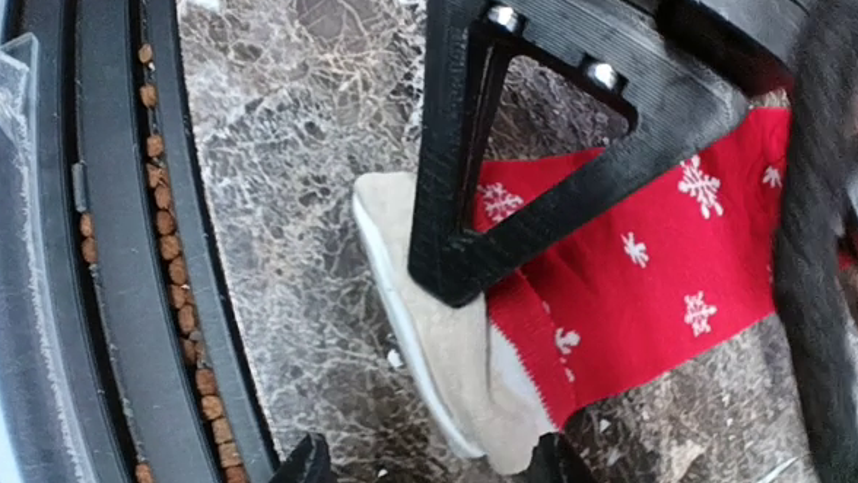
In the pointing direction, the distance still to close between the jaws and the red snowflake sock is 7.9 cm.
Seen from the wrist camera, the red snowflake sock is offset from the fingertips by 7.8 cm to the right.
